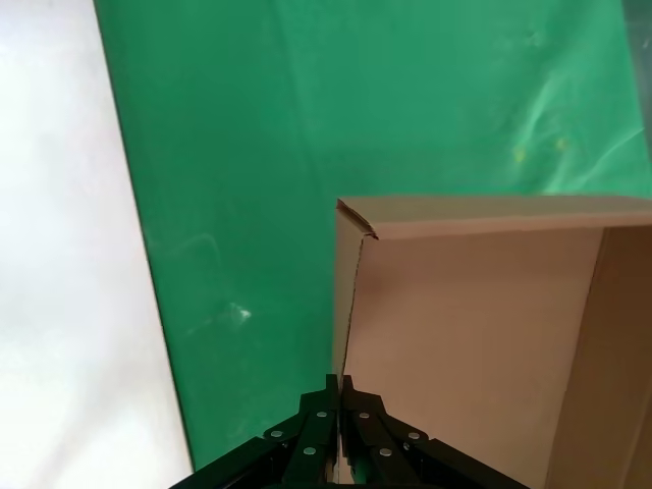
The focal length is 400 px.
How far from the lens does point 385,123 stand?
308mm

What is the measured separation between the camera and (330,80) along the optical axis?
294mm

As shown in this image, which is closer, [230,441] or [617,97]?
[230,441]

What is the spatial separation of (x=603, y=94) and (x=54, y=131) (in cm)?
46.7

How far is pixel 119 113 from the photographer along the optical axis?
0.243m

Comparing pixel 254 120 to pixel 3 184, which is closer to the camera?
pixel 3 184

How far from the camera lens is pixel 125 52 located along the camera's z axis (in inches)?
9.69

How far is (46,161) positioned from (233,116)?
113 mm

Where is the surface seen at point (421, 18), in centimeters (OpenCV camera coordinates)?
(7.6, -18.6, 32.3)

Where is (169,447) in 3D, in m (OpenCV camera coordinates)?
(-0.098, 0.125, 0.246)

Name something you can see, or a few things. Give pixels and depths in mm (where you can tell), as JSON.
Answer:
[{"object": "green cloth", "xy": [235, 153], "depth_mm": 268}, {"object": "paper box", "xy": [479, 337]}]

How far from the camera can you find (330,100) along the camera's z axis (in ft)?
0.961

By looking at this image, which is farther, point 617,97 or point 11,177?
point 617,97

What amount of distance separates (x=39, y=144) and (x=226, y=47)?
130 mm

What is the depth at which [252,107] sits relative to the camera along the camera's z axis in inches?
10.72

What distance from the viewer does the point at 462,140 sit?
1.086 feet

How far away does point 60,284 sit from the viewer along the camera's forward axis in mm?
220

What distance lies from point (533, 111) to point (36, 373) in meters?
0.419
